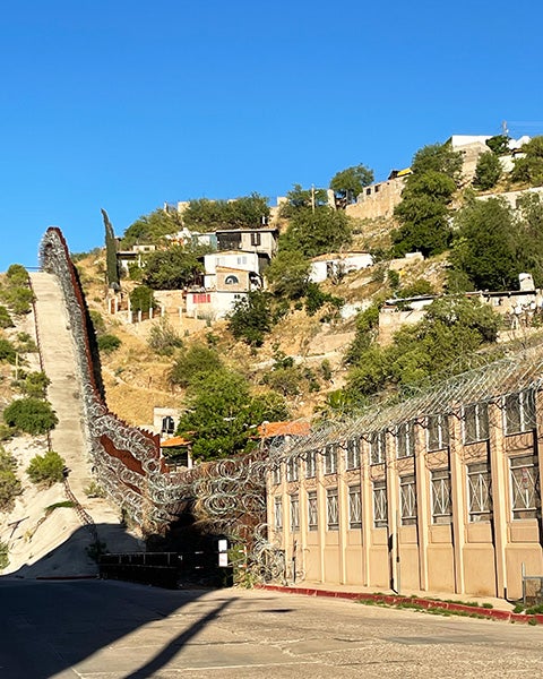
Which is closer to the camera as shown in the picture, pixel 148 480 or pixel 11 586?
pixel 11 586

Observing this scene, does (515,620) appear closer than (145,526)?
Yes

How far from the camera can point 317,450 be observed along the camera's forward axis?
36.6 m

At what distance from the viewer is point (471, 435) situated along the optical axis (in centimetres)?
2648

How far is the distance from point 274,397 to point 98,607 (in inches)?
1995

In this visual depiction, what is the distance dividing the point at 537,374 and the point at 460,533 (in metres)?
4.78

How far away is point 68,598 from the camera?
96.3ft

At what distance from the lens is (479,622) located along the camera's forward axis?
2131 centimetres

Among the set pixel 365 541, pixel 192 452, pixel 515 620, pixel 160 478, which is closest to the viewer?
pixel 515 620

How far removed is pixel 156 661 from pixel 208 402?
5508cm

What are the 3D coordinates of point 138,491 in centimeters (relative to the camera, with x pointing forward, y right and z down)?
(5450, -688, 787)

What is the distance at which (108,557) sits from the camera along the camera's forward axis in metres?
46.6

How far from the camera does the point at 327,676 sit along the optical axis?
1291cm

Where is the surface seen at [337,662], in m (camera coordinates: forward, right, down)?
(14.09, 0.89, 4.32)

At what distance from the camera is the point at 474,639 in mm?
16797

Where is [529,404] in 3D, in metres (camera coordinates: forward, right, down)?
(23.98, 5.88, 1.48)

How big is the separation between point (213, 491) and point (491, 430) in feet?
57.8

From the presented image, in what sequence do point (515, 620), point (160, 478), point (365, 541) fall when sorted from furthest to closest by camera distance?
1. point (160, 478)
2. point (365, 541)
3. point (515, 620)

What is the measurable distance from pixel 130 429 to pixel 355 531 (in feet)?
82.9

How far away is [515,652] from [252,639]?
14.8 ft

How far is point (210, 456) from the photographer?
66312 mm

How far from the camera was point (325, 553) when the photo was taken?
120ft

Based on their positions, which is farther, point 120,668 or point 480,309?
point 480,309
